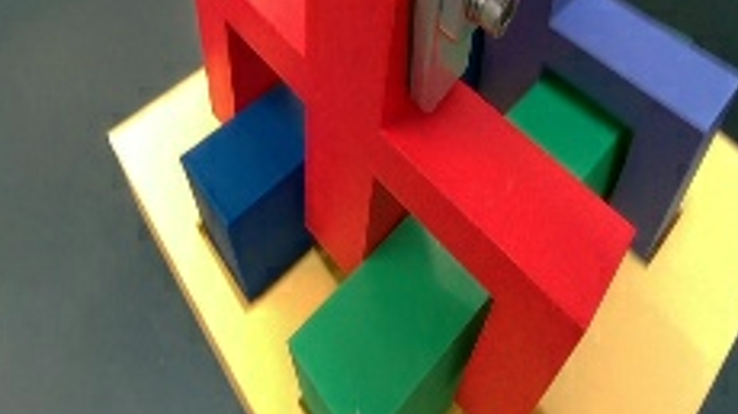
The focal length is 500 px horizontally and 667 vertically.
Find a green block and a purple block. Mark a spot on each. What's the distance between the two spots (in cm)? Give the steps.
Green block: at (383, 361), depth ≈ 14.3 cm
Purple block: at (665, 88), depth ≈ 18.0 cm
Difference across the image ≈ 12.1 cm
Depth difference = 18.0 - 14.3 = 3.7 cm
Total distance = √(difference across the image² + depth difference²) = √(12.1² + 3.7²) = 12.7 cm
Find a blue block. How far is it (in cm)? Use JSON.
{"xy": [248, 178], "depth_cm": 17.6}
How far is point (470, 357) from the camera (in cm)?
16.3
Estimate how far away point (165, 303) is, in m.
0.254
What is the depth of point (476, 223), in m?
0.122
